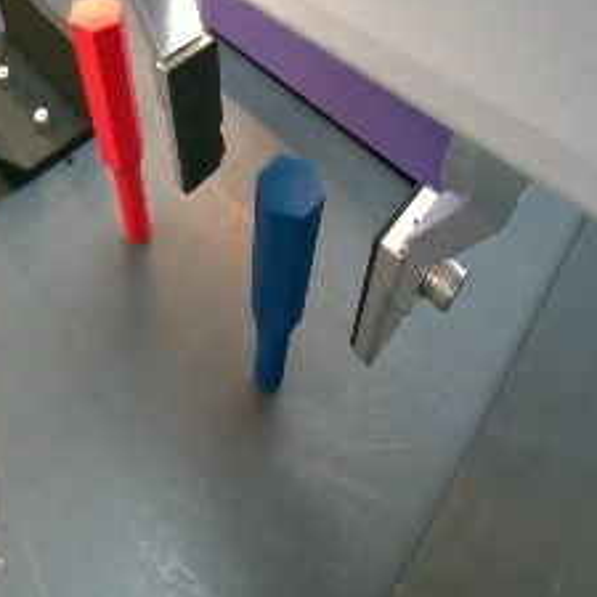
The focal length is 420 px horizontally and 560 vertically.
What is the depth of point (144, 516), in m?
0.185
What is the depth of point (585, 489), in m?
0.154
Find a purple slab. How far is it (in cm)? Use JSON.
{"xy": [388, 126], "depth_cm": 27.0}
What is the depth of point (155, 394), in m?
0.210
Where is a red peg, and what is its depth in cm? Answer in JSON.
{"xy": [96, 22], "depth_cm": 16.4}
